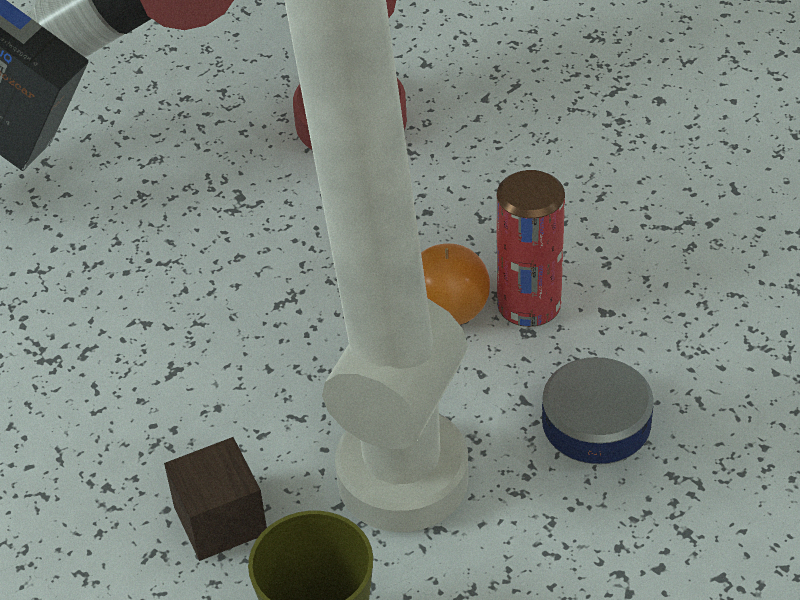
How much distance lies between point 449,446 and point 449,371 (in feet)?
0.331

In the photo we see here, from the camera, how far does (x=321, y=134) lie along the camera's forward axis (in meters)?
1.097

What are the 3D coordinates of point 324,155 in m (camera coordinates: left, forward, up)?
(0.046, 1.110, 0.089)

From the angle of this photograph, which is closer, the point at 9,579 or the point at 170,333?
the point at 9,579

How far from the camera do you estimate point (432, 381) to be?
125.4 centimetres

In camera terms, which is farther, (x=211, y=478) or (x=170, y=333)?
(x=170, y=333)

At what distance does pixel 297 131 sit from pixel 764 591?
61.4 centimetres

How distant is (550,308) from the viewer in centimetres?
146.8

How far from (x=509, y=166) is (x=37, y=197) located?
0.423m

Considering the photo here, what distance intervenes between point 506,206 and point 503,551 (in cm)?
26.4

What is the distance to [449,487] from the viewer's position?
4.373 feet

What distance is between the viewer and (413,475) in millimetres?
1329

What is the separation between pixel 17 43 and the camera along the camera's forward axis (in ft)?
3.901

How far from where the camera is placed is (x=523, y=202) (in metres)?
1.389

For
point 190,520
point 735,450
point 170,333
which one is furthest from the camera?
point 170,333

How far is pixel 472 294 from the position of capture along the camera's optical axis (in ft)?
4.746

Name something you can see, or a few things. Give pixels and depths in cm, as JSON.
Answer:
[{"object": "can", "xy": [597, 410], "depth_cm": 137.4}]

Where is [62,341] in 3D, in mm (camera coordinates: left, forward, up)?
(279, 1492, -34)
